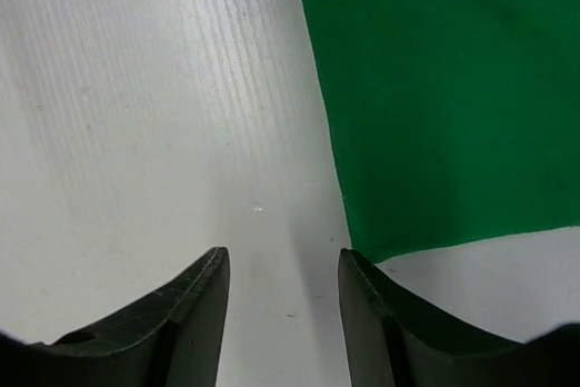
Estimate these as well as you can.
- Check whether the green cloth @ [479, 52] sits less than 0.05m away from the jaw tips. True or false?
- false
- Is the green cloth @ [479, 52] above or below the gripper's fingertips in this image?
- above
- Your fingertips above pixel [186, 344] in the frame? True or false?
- true
